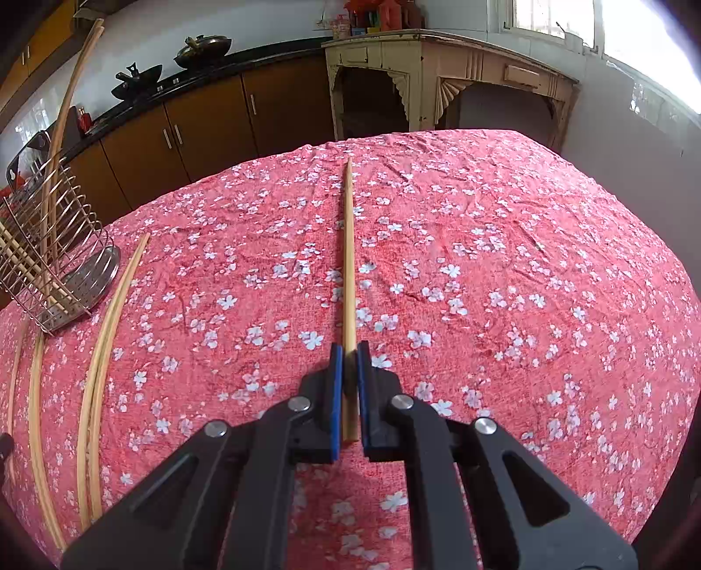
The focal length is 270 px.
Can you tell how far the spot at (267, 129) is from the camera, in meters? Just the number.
1.084

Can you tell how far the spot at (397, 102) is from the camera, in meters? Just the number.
1.154

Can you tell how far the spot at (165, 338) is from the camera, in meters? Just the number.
0.137

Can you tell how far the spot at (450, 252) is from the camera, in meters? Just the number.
0.171

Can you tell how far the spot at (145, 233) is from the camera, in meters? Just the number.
0.214

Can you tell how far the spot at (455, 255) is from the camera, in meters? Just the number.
0.169

